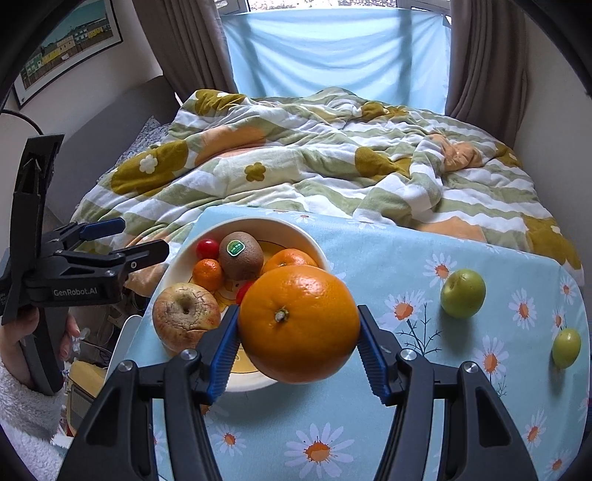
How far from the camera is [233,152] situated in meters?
0.701

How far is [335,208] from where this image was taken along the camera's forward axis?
0.526 meters

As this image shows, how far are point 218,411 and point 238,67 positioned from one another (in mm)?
1624

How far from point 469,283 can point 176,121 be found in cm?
112.5

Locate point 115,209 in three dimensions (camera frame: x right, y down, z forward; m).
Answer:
(-0.658, -0.157, 0.624)

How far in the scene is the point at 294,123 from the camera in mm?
750

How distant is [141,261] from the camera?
0.447 ft

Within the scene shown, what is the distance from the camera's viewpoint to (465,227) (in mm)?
429

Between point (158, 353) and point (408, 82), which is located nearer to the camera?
point (158, 353)

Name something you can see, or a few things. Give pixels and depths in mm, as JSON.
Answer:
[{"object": "large orange", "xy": [299, 323], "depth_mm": 85}]

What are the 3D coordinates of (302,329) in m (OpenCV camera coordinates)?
(0.003, 0.029, 0.084)

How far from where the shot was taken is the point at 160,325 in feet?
0.568

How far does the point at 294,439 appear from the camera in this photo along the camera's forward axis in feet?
0.535

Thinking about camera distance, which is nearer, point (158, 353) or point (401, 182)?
point (158, 353)

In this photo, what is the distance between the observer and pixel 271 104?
0.913 meters

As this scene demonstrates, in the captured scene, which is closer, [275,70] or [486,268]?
[486,268]

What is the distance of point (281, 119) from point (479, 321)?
828 mm

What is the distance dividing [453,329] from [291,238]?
0.214 m
